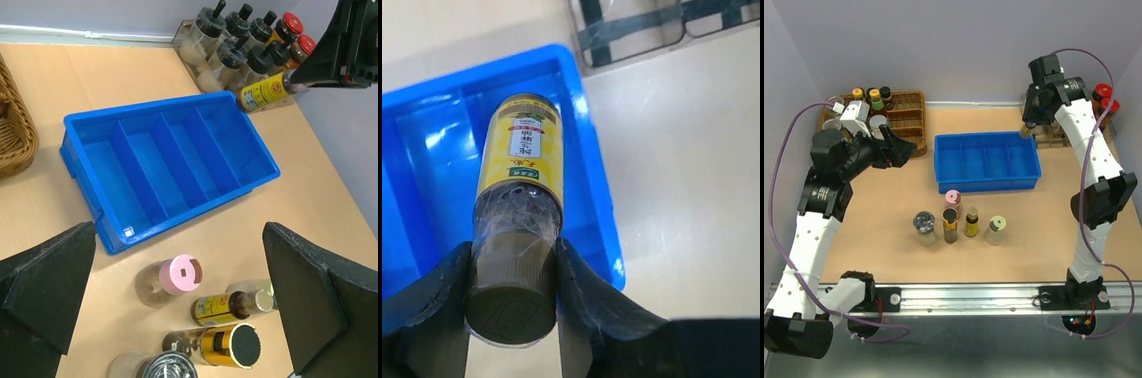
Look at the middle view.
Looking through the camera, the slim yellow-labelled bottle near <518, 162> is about 158 millimeters away.
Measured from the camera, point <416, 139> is 361 millimeters away.
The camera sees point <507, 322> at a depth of 119 millimeters.
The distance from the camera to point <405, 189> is 340 millimeters.
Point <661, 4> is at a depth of 345 millimeters.
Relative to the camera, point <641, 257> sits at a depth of 395 millimeters.
